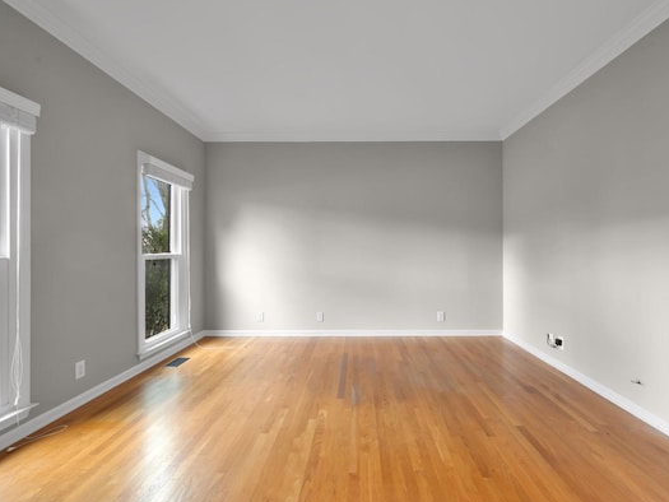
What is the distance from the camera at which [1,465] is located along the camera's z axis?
2.09m

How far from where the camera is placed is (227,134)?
202 inches

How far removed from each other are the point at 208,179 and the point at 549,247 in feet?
14.5

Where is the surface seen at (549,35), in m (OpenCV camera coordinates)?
(1.64, -1.64, 2.69)

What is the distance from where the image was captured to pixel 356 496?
174 cm

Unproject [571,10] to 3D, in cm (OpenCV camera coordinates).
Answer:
(162, -164, 241)

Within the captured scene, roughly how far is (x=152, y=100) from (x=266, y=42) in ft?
5.43

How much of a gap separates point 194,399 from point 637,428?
3266 mm

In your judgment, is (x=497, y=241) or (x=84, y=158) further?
(x=497, y=241)

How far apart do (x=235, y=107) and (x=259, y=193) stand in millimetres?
1224

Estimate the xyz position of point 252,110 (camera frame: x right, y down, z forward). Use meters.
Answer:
(-0.93, -1.62, 4.28)

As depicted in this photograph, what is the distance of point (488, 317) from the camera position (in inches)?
193

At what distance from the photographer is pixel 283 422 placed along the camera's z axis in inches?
100

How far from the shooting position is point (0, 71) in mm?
2308

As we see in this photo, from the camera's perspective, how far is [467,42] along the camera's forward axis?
111 inches

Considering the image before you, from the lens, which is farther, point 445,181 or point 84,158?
point 445,181

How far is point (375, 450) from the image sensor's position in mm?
2137

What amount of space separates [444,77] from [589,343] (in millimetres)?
2749

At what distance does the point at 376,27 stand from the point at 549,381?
3326 mm

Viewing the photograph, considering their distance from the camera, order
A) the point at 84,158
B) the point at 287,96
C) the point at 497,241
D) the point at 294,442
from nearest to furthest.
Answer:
the point at 294,442
the point at 84,158
the point at 287,96
the point at 497,241

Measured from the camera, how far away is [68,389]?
9.09 feet

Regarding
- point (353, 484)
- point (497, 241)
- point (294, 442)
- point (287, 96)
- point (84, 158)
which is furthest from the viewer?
point (497, 241)

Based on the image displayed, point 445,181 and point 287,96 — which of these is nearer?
point 287,96
